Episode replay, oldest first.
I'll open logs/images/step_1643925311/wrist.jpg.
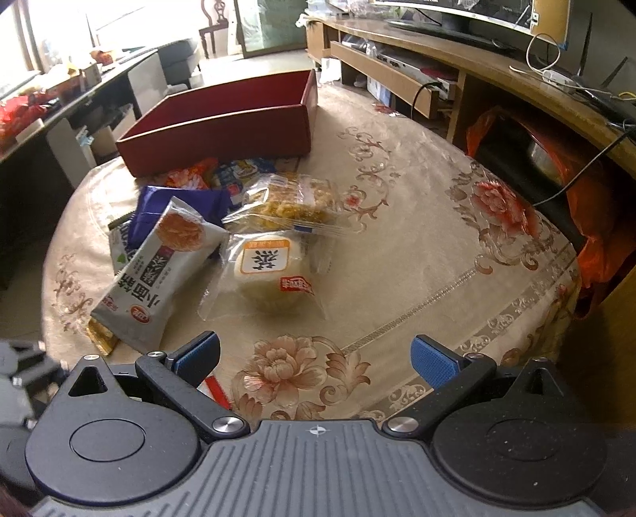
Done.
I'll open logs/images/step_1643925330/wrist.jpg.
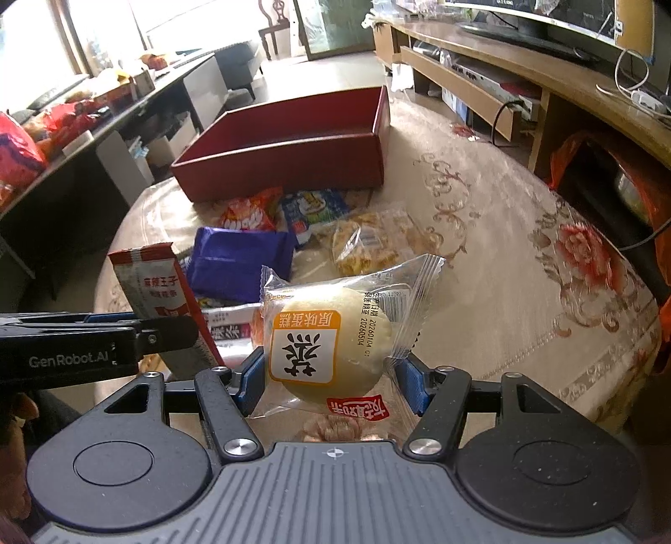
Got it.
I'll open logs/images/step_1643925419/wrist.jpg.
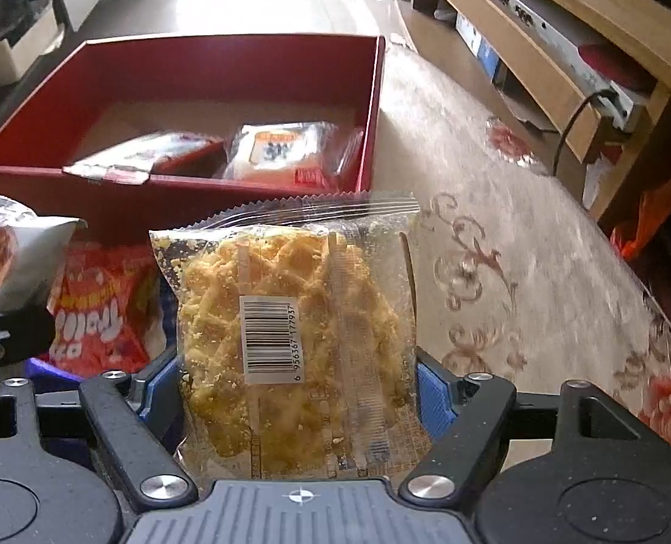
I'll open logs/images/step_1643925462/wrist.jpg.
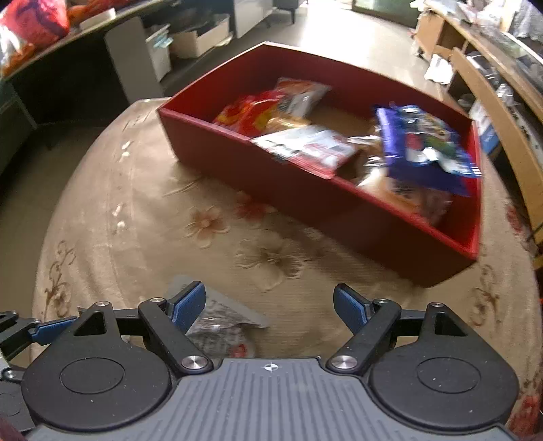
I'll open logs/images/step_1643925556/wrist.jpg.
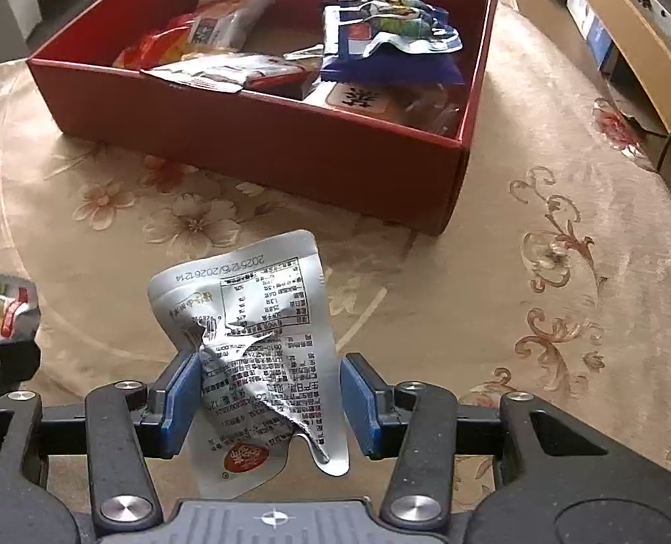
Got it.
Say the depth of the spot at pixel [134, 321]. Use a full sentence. The spot at pixel [134, 321] has a depth from the camera of 237 mm.
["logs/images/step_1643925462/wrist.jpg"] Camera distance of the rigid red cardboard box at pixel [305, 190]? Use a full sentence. The rigid red cardboard box at pixel [305, 190] sits 174 mm from the camera.
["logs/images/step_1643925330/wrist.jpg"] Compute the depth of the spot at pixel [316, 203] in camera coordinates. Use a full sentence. The camera sees the spot at pixel [316, 203] at a depth of 328 mm.
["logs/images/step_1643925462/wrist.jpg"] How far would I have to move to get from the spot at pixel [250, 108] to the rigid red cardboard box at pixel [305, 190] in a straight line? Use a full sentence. From the spot at pixel [250, 108] to the rigid red cardboard box at pixel [305, 190] it is 105 mm.
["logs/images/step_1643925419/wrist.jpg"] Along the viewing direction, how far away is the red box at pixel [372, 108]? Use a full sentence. The red box at pixel [372, 108] lies at roughly 262 mm from the camera.
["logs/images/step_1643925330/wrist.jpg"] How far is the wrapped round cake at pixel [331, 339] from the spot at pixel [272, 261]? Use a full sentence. As the crow flies, the wrapped round cake at pixel [331, 339] to the spot at pixel [272, 261] is 185 mm.
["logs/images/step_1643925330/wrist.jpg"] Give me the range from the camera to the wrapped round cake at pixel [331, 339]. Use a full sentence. The wrapped round cake at pixel [331, 339] appears at a camera distance of 111 mm.
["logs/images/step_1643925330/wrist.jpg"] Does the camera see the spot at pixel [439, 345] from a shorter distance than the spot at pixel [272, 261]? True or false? true
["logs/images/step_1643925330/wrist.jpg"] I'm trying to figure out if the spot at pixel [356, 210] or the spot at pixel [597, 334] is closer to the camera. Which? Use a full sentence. Between the spot at pixel [356, 210] and the spot at pixel [597, 334], the one closer to the camera is the spot at pixel [597, 334].
